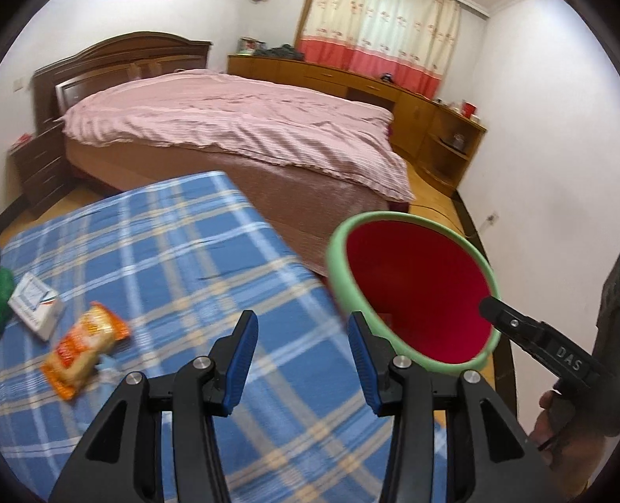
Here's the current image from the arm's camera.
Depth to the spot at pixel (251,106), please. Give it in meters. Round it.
About 1.00m.
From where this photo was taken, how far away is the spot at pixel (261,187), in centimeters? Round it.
About 69cm.
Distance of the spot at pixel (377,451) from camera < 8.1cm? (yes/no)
No.
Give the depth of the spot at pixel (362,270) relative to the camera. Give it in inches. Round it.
About 15in.
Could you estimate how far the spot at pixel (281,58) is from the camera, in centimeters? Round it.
About 229cm.
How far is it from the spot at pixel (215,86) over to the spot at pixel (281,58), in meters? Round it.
About 1.46m.
